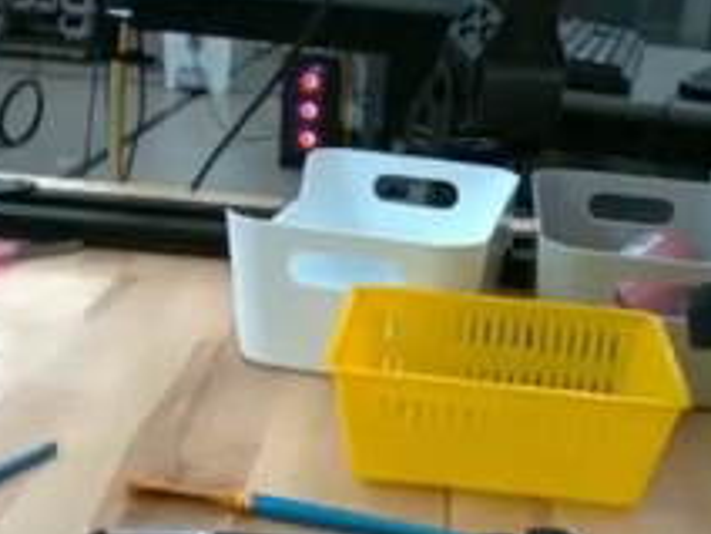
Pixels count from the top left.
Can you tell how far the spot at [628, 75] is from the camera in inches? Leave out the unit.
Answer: 45.1
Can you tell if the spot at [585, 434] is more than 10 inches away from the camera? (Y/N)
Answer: Y
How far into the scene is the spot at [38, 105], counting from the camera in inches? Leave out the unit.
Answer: 165.3
